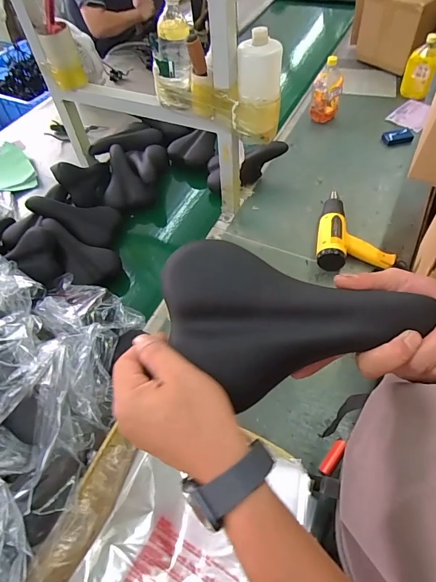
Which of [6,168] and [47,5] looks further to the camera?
[6,168]

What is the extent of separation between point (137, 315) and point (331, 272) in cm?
50.1

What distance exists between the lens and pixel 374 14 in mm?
1358

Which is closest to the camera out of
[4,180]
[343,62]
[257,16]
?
[4,180]

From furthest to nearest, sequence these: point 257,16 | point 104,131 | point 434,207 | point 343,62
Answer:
1. point 257,16
2. point 343,62
3. point 104,131
4. point 434,207

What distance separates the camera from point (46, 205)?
3.390ft

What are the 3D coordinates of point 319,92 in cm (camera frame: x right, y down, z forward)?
(35.1, -68.8, 128.5)

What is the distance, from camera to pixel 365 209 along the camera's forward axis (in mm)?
1072

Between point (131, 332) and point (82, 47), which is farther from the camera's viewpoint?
point (82, 47)

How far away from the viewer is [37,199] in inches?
41.02

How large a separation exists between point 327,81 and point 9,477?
139.9 centimetres

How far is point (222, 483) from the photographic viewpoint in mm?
254

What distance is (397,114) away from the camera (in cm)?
133.3

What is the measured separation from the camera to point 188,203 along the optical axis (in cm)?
120.5

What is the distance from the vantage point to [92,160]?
128.7 centimetres

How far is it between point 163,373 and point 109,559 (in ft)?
1.525

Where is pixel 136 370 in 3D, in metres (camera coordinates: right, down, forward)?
(-0.068, 0.066, 0.308)

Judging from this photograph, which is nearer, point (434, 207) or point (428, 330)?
point (428, 330)

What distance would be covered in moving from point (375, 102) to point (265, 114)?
2.655 feet

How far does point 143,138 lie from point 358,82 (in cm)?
87.7

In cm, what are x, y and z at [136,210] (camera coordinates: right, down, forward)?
(-26.0, -25.8, 118.3)

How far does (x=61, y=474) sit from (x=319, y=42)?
247.8cm

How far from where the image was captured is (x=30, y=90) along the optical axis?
6.707 ft
